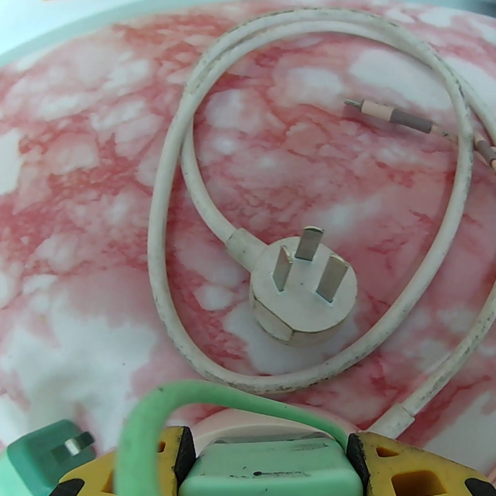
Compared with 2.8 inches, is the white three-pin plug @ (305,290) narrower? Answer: Yes
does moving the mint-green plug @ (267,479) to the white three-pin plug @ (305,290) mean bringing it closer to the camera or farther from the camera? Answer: Farther
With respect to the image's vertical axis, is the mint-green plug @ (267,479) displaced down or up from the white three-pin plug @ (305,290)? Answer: Down
